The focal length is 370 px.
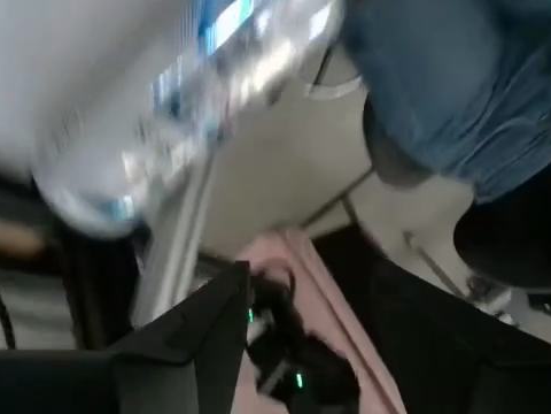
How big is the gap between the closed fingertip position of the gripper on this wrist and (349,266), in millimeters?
1847

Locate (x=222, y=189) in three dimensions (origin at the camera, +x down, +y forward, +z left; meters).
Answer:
(-0.071, 1.483, 0.213)

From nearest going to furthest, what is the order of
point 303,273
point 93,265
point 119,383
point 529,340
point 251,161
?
point 119,383 < point 529,340 < point 93,265 < point 251,161 < point 303,273

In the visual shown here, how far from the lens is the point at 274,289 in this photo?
1.407 ft

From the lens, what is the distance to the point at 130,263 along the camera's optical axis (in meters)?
0.224

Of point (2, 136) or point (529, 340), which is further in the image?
point (2, 136)

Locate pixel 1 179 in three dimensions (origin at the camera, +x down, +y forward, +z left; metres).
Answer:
(-0.014, 0.192, 0.143)

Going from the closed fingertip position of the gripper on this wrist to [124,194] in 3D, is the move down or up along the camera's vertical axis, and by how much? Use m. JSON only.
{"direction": "up", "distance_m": 0.026}

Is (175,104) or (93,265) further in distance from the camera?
(93,265)

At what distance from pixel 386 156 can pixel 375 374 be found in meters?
1.084

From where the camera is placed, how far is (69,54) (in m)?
0.170

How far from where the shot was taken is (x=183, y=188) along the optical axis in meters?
0.198

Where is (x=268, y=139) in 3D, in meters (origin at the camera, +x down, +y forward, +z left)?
(-0.252, 1.398, 0.029)

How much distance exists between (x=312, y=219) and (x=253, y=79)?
5.972 ft

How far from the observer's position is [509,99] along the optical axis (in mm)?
490

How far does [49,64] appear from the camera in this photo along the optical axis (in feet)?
0.557

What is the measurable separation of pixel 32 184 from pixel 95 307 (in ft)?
0.252

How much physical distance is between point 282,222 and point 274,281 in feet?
4.687

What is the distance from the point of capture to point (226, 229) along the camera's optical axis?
1.698 metres

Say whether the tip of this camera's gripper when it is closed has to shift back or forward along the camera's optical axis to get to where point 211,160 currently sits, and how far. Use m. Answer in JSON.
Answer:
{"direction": "forward", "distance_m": 0.082}

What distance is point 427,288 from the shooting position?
84 mm

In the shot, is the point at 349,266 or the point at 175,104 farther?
the point at 349,266

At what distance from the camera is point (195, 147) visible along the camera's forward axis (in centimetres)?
17.5

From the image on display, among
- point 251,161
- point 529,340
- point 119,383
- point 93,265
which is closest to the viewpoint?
point 119,383

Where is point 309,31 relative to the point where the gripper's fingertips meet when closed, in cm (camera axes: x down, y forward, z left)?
(-9.6, 5.1, -0.5)

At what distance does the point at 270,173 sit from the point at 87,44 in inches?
54.09
